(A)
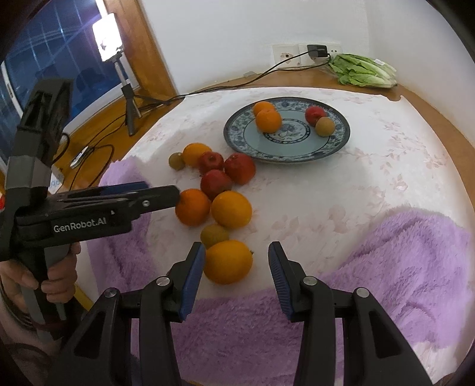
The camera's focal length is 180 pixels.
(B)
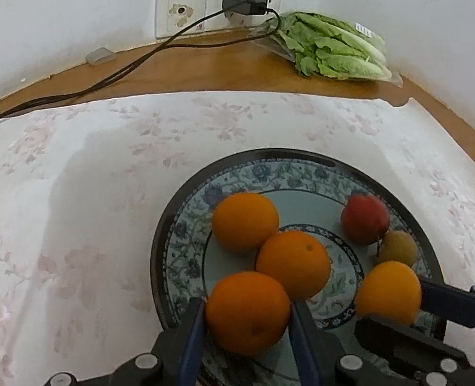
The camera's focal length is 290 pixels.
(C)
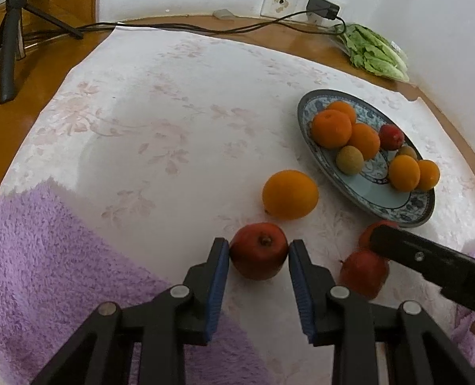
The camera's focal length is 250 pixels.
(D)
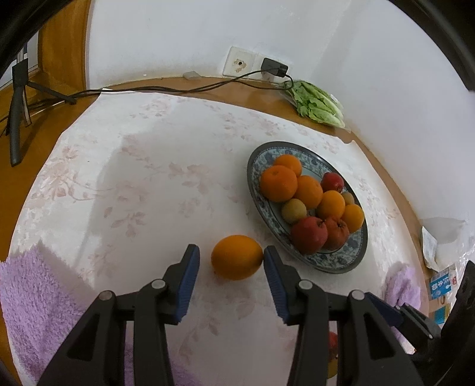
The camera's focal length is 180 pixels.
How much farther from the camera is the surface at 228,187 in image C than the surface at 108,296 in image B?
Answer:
3.2 centimeters
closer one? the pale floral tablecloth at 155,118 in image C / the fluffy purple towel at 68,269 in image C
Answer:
the fluffy purple towel
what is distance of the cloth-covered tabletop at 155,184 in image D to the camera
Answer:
15.2 centimeters
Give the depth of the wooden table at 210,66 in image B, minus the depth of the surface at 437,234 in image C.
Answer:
15.1 centimeters
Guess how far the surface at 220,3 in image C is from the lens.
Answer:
36.1 centimeters
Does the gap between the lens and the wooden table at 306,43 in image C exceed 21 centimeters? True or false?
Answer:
true
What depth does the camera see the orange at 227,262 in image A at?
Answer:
12.3 centimeters
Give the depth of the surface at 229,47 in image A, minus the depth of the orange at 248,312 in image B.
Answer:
31.1 centimeters
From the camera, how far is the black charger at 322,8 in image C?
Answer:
39.7 centimeters
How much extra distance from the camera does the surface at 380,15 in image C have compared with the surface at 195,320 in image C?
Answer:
43.3 centimeters
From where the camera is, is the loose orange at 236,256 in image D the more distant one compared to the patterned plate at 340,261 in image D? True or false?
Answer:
false
